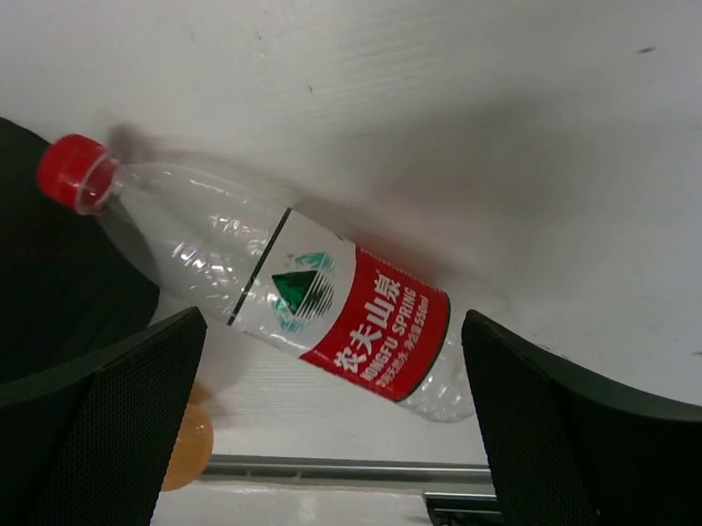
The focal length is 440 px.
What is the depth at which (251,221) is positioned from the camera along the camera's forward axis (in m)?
0.185

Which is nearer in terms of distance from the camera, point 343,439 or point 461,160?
point 461,160

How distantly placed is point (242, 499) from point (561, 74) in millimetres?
504

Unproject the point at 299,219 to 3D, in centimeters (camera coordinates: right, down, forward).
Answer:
(-2.3, -1.9, 19.4)

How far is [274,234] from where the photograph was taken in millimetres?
184

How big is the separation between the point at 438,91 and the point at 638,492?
15.1 cm

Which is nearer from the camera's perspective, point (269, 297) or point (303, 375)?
point (269, 297)

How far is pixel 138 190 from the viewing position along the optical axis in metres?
0.185

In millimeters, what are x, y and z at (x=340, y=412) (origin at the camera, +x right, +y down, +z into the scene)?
(-8, 116, 335)

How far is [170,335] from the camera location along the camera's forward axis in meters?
0.122

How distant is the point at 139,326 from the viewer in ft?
0.831

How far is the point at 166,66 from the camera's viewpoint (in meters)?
0.186

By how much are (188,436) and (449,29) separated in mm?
322

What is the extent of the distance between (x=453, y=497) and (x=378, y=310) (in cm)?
30.5

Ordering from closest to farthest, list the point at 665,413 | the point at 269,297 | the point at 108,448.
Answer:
the point at 665,413, the point at 108,448, the point at 269,297

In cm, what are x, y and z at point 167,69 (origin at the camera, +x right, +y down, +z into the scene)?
(-7.9, -8.4, 18.7)

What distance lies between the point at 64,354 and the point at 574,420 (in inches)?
8.22

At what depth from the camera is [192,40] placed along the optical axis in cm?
17.7

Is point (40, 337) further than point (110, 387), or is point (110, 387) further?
point (40, 337)

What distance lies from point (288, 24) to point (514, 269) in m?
0.152

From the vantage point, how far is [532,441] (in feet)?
0.302

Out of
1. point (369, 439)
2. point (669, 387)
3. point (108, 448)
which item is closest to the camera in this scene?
point (108, 448)

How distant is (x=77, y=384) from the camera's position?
8.2 centimetres
